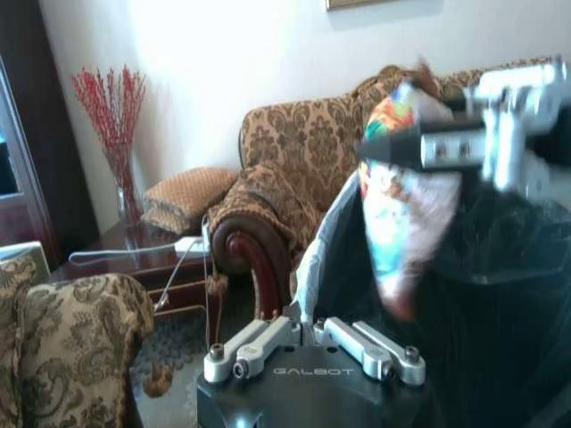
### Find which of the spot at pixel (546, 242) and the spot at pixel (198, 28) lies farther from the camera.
spot at pixel (198, 28)

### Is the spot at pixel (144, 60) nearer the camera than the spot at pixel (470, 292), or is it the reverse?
spot at pixel (470, 292)

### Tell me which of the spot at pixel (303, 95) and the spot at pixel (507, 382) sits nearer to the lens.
spot at pixel (507, 382)

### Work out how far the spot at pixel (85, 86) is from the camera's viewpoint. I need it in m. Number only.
1.71

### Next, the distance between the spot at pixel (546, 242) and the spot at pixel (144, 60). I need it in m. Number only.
2.22

